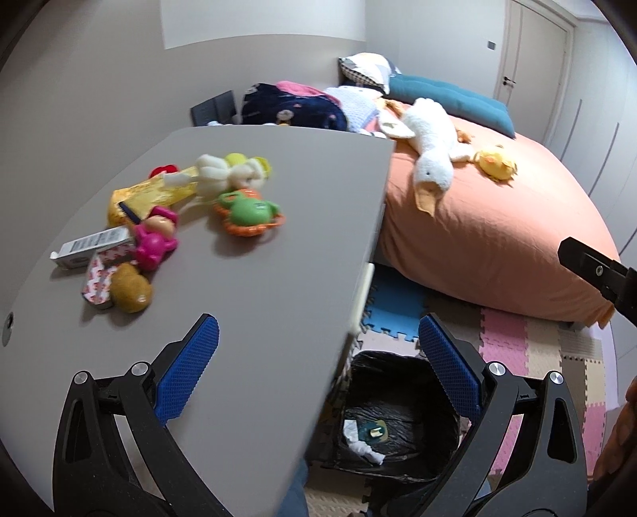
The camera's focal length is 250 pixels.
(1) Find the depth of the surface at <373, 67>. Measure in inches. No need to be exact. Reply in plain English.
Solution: The depth of the surface at <373, 67> is 55 in.
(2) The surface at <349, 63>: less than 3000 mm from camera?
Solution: yes
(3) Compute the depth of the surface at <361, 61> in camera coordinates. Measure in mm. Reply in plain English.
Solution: The camera sees the surface at <361, 61> at a depth of 1385 mm.
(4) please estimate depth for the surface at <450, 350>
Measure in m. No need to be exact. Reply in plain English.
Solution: The depth of the surface at <450, 350> is 0.08 m.
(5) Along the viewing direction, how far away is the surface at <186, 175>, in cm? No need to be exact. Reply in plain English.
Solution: The surface at <186, 175> appears at a camera distance of 23 cm.
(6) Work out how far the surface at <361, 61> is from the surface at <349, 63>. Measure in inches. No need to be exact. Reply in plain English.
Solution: The real-world distance between the surface at <361, 61> and the surface at <349, 63> is approximately 5 in.
